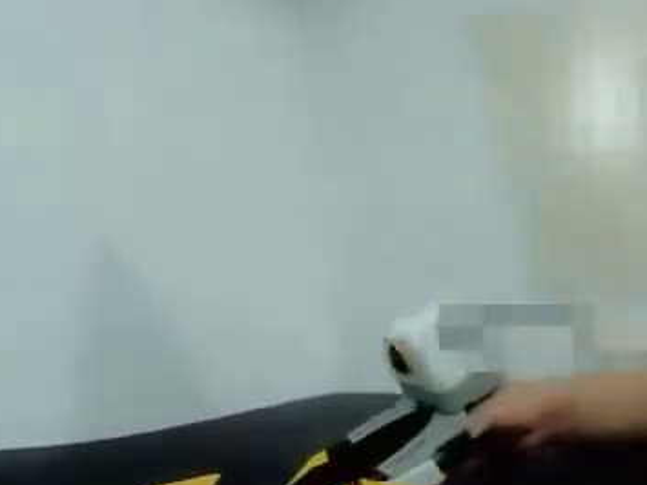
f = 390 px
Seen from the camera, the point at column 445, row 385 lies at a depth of 22.2 centimetres.
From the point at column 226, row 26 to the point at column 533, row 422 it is 94.6 centimetres.
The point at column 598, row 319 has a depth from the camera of 59.9 centimetres.
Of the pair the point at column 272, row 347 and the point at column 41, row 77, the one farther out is the point at column 272, row 347.
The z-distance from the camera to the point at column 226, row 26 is 80.5 centimetres.
